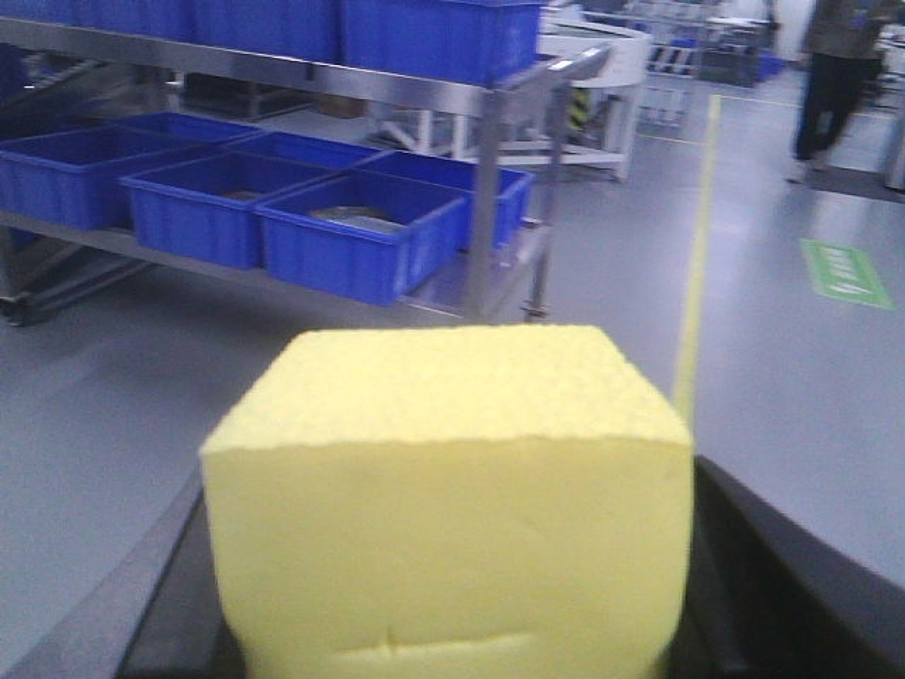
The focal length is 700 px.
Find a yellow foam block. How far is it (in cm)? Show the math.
Pixel: (453, 495)
Opposite edges: (205, 501), (692, 501)
Size in pixels = 692 - 205 = 487 px
Actual size ≈ 5.5 cm
Distance = focal length × actual size / size in pixels = 700 × 5.5 / 487 = 7.9 cm
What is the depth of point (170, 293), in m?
2.371
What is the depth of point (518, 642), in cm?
8.2
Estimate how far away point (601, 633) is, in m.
0.083
